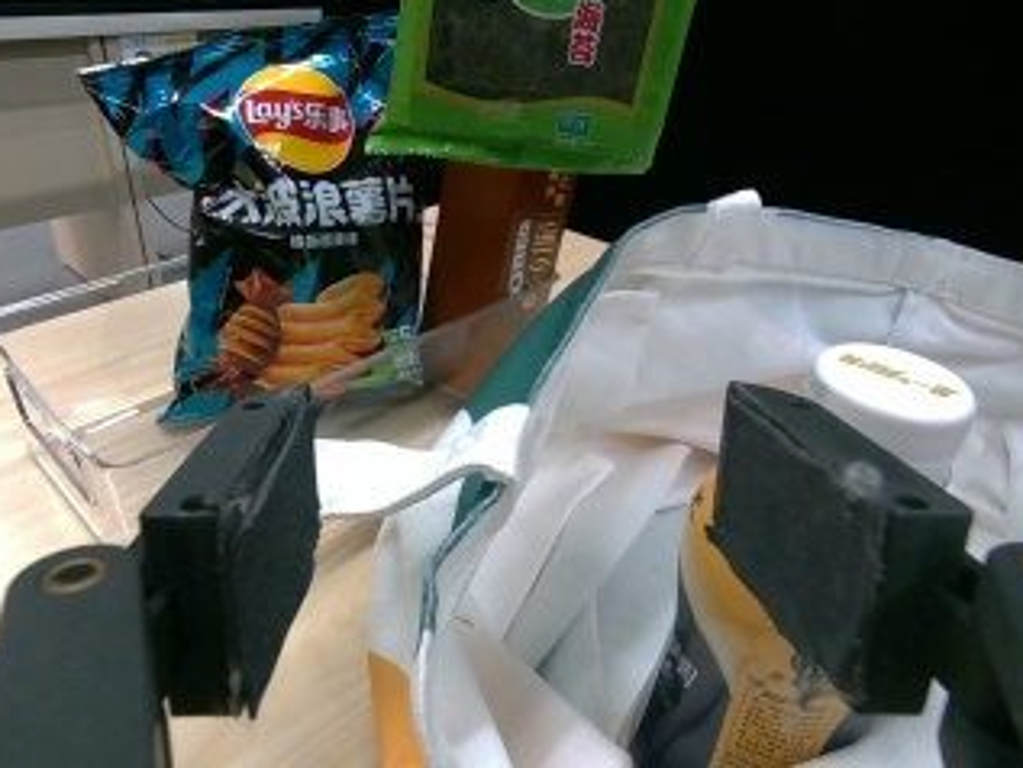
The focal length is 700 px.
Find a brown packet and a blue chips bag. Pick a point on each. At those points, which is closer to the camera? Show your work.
Brown packet: pixel (488, 237), depth ≈ 35.8 cm
Blue chips bag: pixel (295, 221), depth ≈ 32.5 cm
Compare the depths: 32.5 < 35.8
Closer: blue chips bag
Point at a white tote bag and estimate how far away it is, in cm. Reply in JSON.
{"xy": [908, 317], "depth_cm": 31.7}
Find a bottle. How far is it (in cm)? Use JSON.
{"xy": [892, 395], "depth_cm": 13.3}
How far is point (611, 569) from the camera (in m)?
0.301
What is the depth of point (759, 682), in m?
0.157
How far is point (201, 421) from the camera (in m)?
0.375
